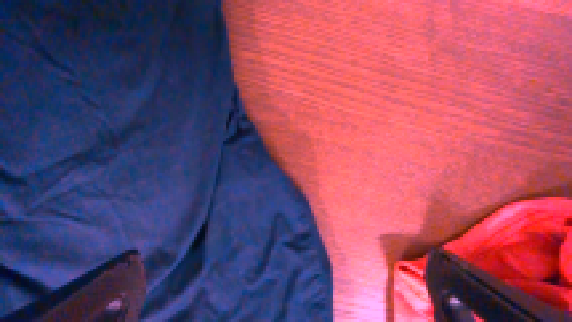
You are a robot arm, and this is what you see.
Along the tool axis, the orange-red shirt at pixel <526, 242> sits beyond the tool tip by 9.3 cm.
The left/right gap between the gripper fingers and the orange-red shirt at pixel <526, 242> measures 17.6 cm to the right.
